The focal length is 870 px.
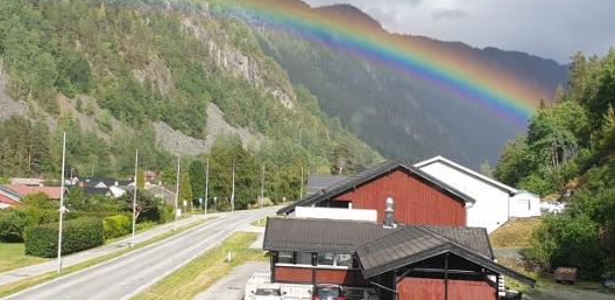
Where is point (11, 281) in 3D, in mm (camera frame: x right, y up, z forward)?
(-17526, -7730, 51084)

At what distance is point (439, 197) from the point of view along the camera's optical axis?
58282 mm

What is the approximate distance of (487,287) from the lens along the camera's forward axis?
39045 mm

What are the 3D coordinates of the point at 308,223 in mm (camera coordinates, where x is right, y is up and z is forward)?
(-22, -4311, 51952)

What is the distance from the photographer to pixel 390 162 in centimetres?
5992

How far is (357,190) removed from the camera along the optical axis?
58449 mm

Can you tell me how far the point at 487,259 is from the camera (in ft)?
125

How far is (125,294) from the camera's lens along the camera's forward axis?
152 feet

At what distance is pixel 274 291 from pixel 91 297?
10.2 metres

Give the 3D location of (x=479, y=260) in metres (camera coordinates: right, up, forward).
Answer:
(7.37, -4.73, 38.14)

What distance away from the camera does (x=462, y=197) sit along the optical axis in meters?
58.6

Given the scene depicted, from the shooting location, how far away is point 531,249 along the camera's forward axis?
69.8 m

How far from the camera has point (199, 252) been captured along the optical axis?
70843 millimetres

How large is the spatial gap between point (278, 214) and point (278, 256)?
1028 centimetres
